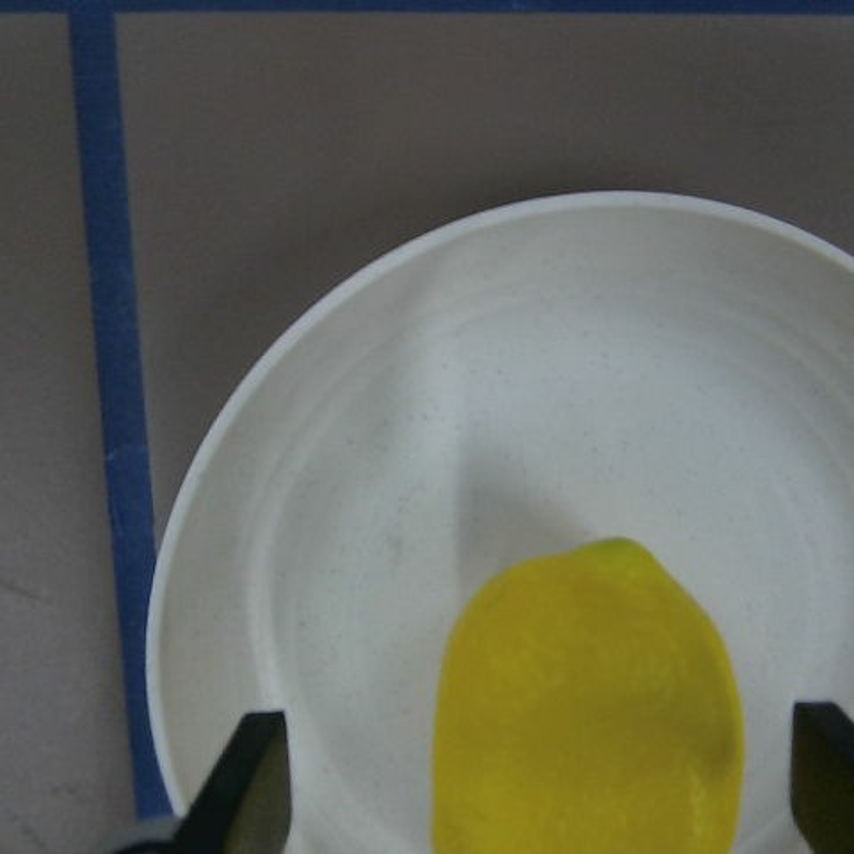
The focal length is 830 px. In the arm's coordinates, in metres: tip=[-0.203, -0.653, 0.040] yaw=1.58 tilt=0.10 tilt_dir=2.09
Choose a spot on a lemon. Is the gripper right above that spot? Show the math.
Lemon: at (593, 696)
Where the gripper would land: (521, 691)
Gap right in the picture ≈ 0.015 m
Gap up in the picture ≈ 0.000 m
Picture right, in the arm's axes = (cos(yaw), sin(yaw)) = (cos(1.58), sin(1.58)) = (-0.009, 1.000)
Picture up, in the arm's axes = (-sin(yaw), cos(yaw)) = (-1.000, -0.009)
Move = gap right * picture right + gap up * picture up = 0.015 * (-0.009, 1.000) + 0.000 * (-1.000, -0.009) = (0.000, 0.015) m
Target = tip + move = (-0.203, -0.653) + (0.000, 0.015) = (-0.203, -0.638) m
Distance to move = sqrt(0.000^2 + 0.015^2) = 0.015 m
Lined up (within 0.02 m)? 0.015 < 0.02, so yes
